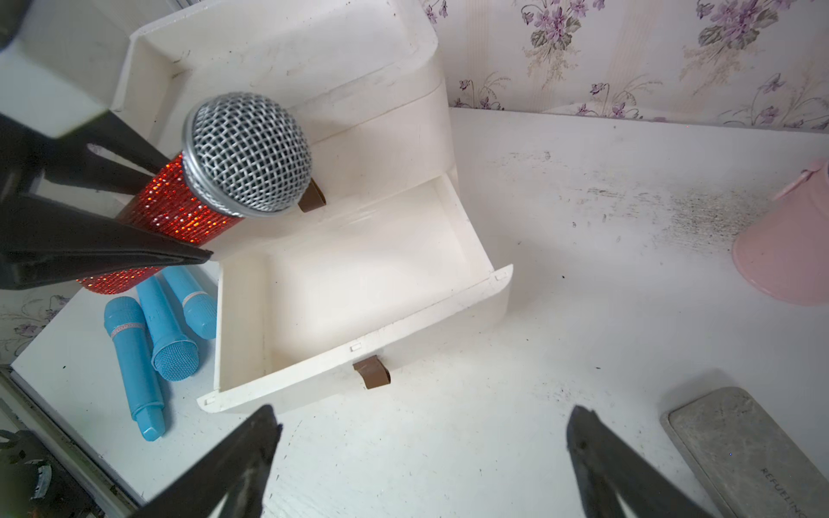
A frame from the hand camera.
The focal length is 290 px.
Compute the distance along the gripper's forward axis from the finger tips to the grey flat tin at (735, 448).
8.6 centimeters
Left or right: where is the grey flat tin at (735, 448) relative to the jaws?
right
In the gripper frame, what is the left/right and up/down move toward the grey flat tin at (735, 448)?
25.7 centimeters right / 14.7 centimeters down
